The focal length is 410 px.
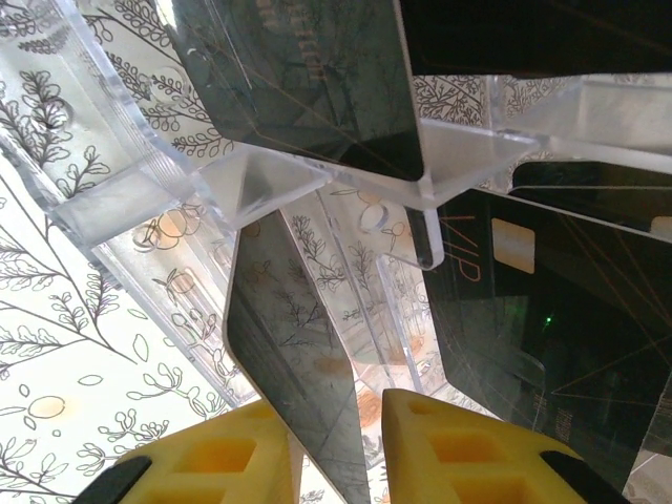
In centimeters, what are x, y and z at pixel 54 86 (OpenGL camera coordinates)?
(-6.3, 3.6, -8.9)

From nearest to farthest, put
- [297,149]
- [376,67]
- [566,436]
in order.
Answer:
[376,67], [297,149], [566,436]

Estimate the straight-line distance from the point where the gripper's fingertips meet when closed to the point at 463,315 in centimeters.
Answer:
3.8

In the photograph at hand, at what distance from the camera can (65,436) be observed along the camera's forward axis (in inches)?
5.12

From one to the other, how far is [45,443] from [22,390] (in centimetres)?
2.4

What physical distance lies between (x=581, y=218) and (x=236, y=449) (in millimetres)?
69

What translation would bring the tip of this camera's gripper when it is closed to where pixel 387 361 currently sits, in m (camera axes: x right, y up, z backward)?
(0.022, -0.017, -0.102)

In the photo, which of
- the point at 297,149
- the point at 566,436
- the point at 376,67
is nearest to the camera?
the point at 376,67

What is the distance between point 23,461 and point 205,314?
7.1 cm

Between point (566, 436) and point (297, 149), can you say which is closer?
point (297, 149)

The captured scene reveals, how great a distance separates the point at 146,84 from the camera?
0.10m

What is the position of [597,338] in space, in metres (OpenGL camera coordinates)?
(0.048, -0.016, -0.075)

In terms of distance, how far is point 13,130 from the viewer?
0.09 m

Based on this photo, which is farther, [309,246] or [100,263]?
[309,246]

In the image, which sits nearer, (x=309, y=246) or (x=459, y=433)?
(x=459, y=433)

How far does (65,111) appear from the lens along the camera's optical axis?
0.09 metres

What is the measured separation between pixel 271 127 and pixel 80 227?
0.07m

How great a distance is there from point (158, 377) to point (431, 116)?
0.13m

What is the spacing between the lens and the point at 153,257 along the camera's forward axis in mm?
118

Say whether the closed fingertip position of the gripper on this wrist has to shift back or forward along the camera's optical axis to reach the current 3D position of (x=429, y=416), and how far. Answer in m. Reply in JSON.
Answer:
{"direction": "back", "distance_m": 0.018}

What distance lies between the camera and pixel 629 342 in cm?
7.1

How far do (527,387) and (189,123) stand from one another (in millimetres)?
110

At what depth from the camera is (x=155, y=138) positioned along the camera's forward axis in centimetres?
10.4

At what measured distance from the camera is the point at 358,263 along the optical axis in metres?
0.15

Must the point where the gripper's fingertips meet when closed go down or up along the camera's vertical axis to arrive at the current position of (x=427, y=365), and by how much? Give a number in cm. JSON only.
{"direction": "down", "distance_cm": 2.4}

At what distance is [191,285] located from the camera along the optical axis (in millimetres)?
128

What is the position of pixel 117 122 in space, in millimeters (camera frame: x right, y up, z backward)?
(-54, 31, -98)
